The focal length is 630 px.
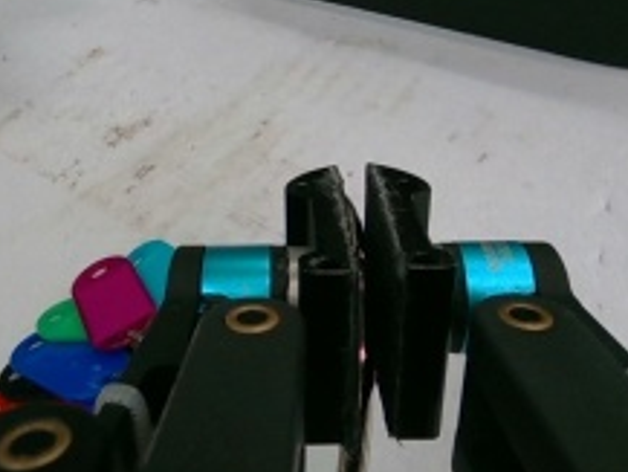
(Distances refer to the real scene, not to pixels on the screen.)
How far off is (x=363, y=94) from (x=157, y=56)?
112 mm

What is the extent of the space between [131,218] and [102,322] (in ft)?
0.195

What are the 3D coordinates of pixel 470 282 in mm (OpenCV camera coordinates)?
(22, 7, 88)

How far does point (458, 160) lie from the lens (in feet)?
0.698

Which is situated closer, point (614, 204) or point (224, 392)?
point (224, 392)

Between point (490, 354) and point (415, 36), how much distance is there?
0.710ft

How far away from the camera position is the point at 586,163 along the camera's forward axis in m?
0.200

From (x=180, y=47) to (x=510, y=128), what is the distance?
0.164 meters

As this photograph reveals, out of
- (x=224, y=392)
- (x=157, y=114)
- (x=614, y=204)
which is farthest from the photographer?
(x=157, y=114)

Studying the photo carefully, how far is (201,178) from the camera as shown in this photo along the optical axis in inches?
9.31

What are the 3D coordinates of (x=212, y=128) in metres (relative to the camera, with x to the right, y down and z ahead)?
(-0.041, -0.043, 0.254)

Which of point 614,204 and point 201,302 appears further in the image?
point 614,204

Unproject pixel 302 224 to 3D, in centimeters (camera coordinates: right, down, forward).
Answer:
(-0.2, -0.2, 10.7)

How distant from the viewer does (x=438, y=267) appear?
8.2cm

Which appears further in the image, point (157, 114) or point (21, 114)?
point (21, 114)

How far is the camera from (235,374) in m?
0.065

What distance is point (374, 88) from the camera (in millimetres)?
248

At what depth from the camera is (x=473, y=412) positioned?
77 mm

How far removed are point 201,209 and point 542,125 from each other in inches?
4.76

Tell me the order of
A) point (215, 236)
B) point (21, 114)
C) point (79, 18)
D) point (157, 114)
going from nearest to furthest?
point (215, 236), point (157, 114), point (21, 114), point (79, 18)

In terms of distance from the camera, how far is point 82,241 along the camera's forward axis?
0.228 meters

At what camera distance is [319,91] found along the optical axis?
0.254m
